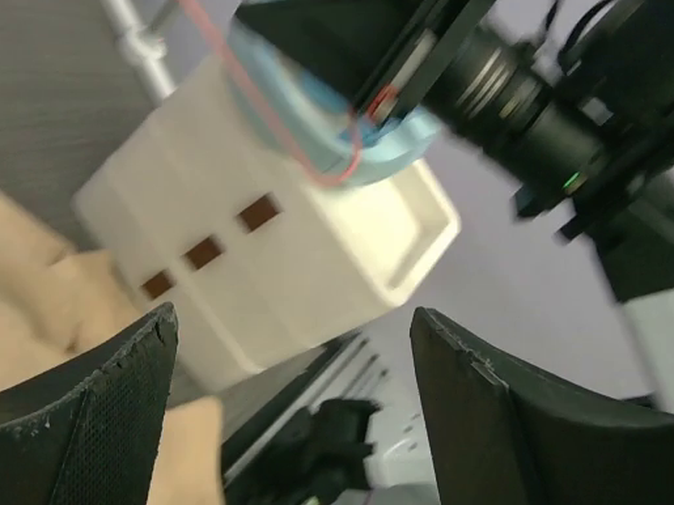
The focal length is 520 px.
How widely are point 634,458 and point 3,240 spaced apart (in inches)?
18.57

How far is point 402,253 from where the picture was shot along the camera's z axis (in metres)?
0.532

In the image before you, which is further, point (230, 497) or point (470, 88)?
point (230, 497)

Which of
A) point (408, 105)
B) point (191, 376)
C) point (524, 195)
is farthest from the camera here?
point (191, 376)

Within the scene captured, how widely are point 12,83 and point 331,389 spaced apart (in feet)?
1.793

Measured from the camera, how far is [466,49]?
0.849 ft

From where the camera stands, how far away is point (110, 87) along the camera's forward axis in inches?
25.85

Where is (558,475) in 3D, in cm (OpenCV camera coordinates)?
(2.9, 3.0, 6.9)

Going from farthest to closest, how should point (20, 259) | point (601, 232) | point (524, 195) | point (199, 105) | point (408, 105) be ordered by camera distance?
1. point (199, 105)
2. point (20, 259)
3. point (524, 195)
4. point (601, 232)
5. point (408, 105)

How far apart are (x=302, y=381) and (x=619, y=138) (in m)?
0.517

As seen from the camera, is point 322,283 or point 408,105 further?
point 322,283

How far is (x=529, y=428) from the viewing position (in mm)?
77

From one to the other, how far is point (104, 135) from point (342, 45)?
452mm

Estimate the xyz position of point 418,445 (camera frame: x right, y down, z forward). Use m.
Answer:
(0.075, 0.179, 0.477)

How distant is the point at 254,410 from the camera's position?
603mm

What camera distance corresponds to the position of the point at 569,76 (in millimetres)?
268

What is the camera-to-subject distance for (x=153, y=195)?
1.584 feet

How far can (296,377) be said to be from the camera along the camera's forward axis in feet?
2.258

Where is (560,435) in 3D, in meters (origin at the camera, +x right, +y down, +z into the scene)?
(0.029, 0.024, 0.068)

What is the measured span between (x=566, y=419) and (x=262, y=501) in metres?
0.533

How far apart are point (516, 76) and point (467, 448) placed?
21.9 cm

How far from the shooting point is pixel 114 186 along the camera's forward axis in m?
0.500

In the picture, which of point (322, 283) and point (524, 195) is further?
point (322, 283)
